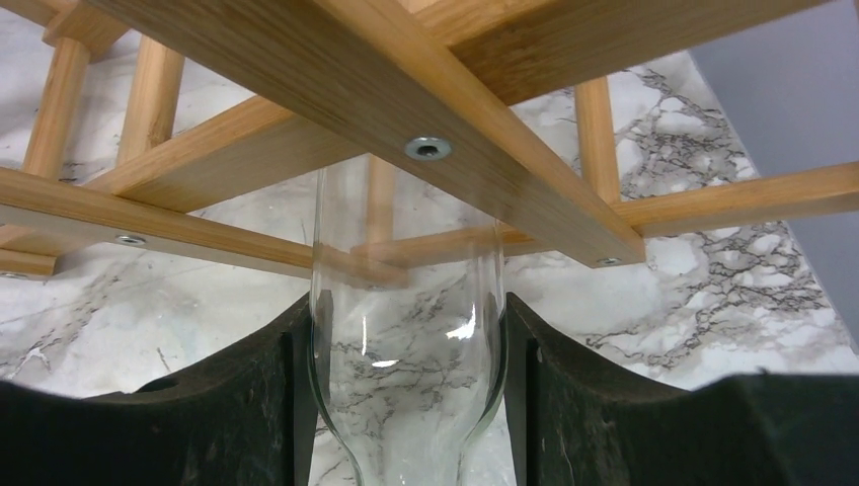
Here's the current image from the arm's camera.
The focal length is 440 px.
Relative to my gripper, is the wine rack at <476, 133> on the left or the right?
Answer: Right
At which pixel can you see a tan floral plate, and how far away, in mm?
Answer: I don't see the tan floral plate anywhere in the frame.
